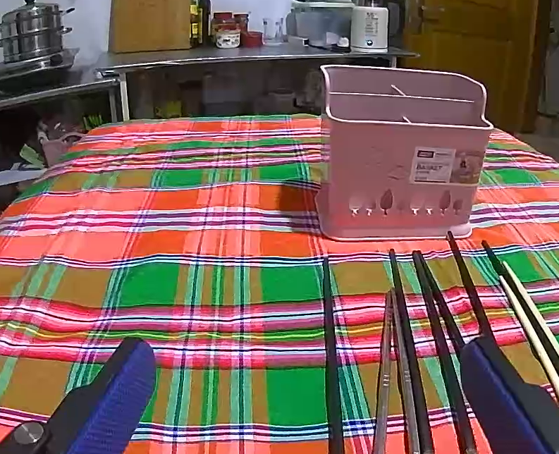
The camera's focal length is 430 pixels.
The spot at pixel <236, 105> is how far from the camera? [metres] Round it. Approx. 1.76 m
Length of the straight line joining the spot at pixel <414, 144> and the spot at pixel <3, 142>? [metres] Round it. Approx. 1.47 m
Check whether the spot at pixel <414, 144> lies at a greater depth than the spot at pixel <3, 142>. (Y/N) N
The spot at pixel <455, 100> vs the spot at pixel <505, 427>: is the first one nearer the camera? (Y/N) N
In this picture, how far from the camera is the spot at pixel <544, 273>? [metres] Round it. Approx. 0.33 m
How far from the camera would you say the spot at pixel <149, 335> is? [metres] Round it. Approx. 0.28 m
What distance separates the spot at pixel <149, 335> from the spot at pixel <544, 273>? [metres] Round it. Approx. 0.32 m
